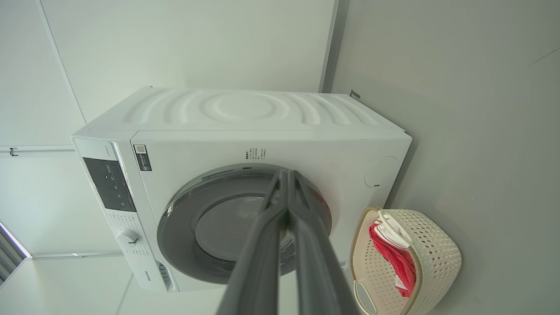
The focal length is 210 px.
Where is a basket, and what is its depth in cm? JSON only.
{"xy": [370, 274], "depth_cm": 59.0}
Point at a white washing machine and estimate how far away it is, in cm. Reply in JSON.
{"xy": [183, 151], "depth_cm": 46.7}
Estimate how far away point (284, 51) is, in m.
0.979
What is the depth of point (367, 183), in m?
0.595
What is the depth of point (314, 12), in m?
0.921
